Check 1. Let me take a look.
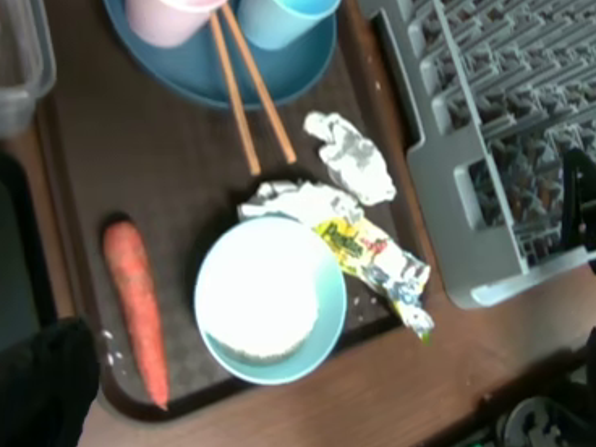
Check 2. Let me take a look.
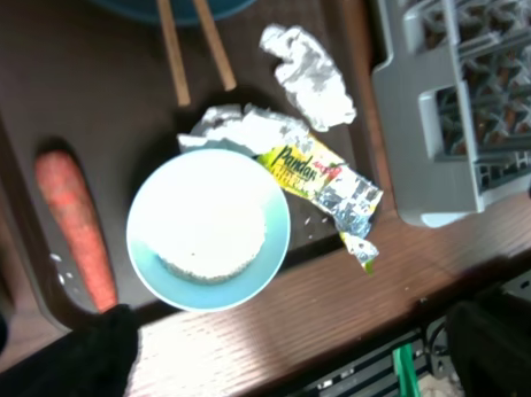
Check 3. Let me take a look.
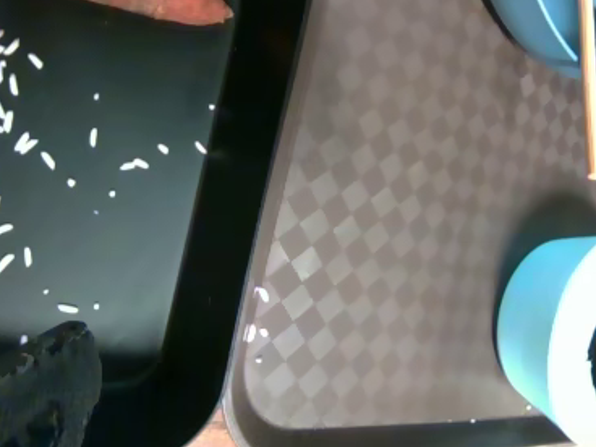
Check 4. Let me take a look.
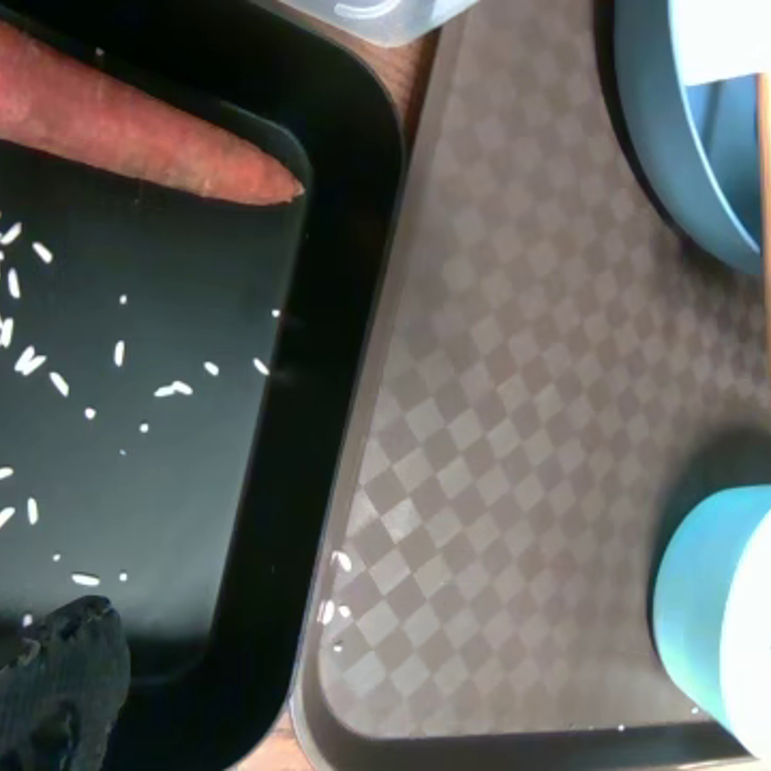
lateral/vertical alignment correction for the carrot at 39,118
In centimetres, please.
left by 9.1cm and up by 5.8cm

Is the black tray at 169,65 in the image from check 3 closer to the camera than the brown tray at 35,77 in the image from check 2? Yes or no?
yes

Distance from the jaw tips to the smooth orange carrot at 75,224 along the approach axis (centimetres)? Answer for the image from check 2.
roughly 14.9cm

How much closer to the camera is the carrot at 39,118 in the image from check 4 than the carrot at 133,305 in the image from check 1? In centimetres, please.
20.7cm

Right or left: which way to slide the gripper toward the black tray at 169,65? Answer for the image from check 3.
left

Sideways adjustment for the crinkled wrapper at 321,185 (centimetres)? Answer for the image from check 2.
right by 2.8cm

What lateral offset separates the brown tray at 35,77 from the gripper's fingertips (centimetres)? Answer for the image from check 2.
left by 18.1cm

